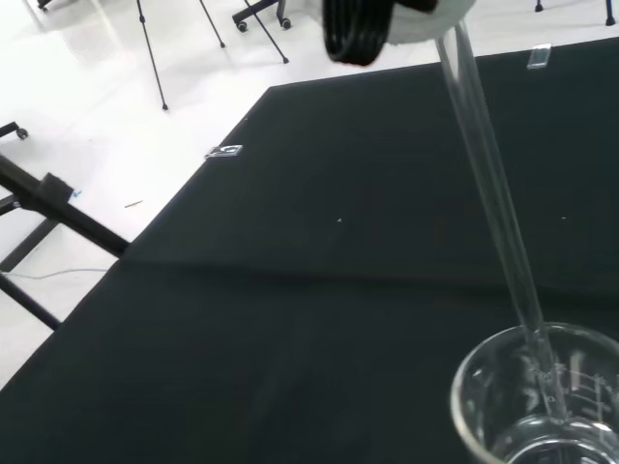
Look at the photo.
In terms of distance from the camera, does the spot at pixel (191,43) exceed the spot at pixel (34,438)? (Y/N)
Y
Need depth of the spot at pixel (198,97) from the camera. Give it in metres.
2.94
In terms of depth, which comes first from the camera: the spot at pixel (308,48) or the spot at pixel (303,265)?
spot at pixel (303,265)
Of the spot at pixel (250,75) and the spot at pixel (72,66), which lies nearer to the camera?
spot at pixel (250,75)
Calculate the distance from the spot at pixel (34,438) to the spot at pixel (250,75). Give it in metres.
2.65
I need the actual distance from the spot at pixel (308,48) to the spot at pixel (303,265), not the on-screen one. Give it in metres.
2.63
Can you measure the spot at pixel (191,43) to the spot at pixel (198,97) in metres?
0.87
